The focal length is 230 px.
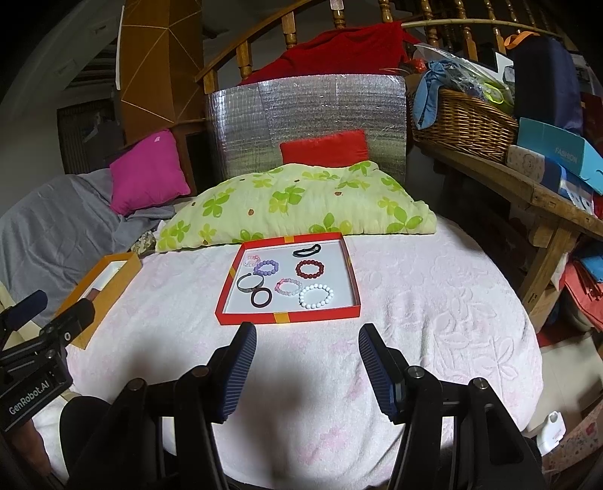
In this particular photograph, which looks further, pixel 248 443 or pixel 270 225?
pixel 270 225

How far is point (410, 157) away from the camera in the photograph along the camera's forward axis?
0.979 metres

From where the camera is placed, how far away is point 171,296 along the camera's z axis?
49.0 cm

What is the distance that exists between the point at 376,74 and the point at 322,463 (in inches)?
50.03

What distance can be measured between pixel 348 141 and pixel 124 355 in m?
1.132

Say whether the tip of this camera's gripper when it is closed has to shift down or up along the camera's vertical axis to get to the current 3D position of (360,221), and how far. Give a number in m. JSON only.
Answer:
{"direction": "up", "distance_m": 0.157}

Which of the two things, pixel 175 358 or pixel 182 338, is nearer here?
pixel 175 358

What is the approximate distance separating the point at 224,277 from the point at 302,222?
256 millimetres

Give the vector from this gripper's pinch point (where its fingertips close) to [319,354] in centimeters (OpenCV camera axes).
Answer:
(2.0, 10.3, 21.6)

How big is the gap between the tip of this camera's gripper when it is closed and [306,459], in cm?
22.8

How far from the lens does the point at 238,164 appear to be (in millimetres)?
1125

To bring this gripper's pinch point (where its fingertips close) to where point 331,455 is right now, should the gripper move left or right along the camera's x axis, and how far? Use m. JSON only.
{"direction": "right", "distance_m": 0.032}

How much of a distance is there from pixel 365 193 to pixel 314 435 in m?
0.598

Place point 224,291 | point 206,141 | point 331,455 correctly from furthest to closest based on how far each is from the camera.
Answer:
1. point 206,141
2. point 224,291
3. point 331,455

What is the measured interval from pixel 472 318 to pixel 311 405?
0.338 m

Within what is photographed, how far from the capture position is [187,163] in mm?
949

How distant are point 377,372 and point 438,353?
1.007 ft

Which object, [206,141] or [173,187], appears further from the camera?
[206,141]

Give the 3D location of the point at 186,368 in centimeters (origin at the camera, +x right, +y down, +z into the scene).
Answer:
(-20.6, 17.8, 33.5)

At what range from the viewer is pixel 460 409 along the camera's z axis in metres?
0.060

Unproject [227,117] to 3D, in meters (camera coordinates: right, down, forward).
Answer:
(-0.401, -0.763, 0.966)

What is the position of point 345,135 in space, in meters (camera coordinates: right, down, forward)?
(0.185, -0.614, 0.953)

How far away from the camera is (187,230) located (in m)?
0.669

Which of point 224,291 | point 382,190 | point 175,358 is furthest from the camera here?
point 382,190

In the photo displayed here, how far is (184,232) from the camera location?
2.193 feet

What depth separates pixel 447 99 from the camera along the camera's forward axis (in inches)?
19.37

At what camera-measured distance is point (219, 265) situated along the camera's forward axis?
580mm
